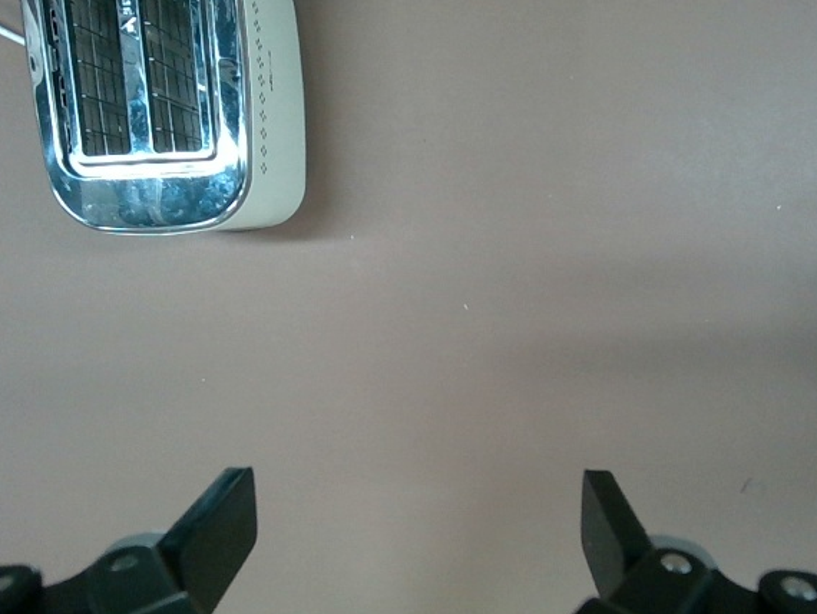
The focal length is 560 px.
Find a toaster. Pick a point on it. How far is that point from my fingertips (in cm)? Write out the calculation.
Where the fingertips would meet: at (418, 503), depth ≈ 16.4 cm
Toaster: at (164, 43), depth ≈ 41.8 cm
Forward = object depth - fingertip depth = 41.8 - 16.4 = 25.4 cm
Right of the fingertips ≈ -20.9 cm
Down from the fingertips ≈ -25.2 cm
Distance = sqrt(forward^2 + right^2 + down^2) = sqrt(25.4^2 + (-20.9)^2 + (-25.2)^2) = 41.4 cm
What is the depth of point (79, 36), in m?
0.410
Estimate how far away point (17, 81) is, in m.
0.565
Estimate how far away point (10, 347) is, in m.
0.603
